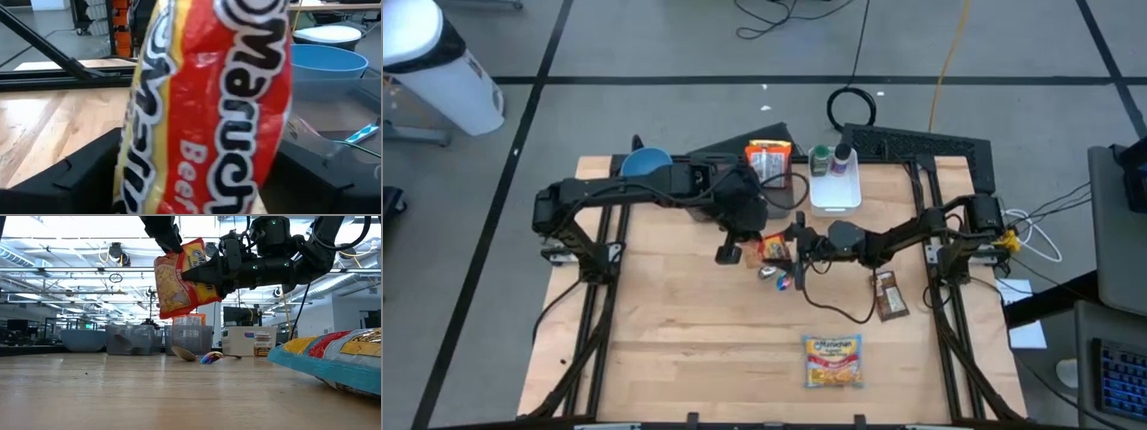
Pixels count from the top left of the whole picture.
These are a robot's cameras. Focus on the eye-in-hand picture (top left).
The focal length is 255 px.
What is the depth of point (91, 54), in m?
3.074
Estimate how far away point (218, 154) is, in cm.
6.4
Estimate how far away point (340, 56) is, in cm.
47.9
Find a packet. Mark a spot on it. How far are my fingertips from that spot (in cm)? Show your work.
Where the fingertips would meet: pixel (183, 136), depth: about 10.9 cm
Packet: pixel (222, 84), depth: about 6.2 cm
Forward = object depth - fingertip depth = 6.2 - 10.9 = -4.7 cm
Right of the fingertips: about 0.5 cm
Down from the fingertips: about -2.0 cm
Straight-line distance = sqrt(forward^2 + right^2 + down^2) = sqrt((-4.7)^2 + 0.5^2 + (-2.0)^2) = 5.1 cm
